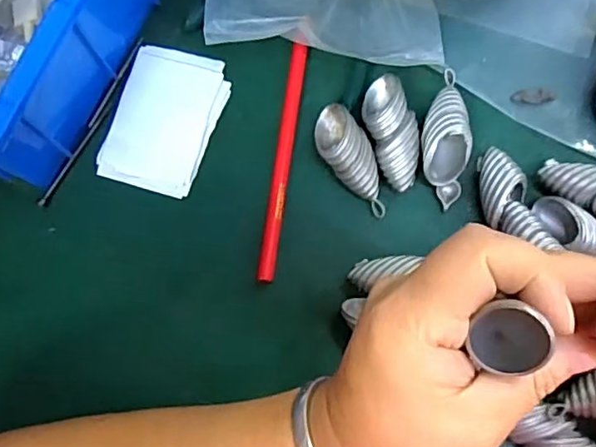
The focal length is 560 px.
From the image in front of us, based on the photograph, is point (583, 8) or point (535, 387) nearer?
point (535, 387)

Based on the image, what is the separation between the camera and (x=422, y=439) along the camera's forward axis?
185 millimetres

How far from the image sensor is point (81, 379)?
1.050 ft

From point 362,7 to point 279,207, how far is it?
13.2 centimetres

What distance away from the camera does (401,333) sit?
179mm

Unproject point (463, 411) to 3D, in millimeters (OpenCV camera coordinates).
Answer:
(55, 62, 185)

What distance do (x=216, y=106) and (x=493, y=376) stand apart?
228mm

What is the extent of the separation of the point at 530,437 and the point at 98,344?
24.1cm

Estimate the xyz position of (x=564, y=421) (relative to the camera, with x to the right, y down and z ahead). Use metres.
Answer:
(0.134, 0.100, 0.282)

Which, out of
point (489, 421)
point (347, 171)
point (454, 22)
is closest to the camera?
point (489, 421)

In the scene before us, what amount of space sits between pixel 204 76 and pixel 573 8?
9.10 inches

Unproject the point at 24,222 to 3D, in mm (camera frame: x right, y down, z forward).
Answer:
(-160, 0, 330)

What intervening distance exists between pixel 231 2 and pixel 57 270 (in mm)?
183

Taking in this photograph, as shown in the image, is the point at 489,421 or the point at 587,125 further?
the point at 587,125

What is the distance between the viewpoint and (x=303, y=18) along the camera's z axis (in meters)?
0.325

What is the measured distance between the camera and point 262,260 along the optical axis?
320 millimetres

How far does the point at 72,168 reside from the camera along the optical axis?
1.112 feet

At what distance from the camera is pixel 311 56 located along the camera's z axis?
0.354m

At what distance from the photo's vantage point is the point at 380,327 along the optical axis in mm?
184

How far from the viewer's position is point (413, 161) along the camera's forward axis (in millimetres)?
321

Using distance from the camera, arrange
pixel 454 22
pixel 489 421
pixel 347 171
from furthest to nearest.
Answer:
pixel 454 22 → pixel 347 171 → pixel 489 421

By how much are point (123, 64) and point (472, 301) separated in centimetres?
26.8
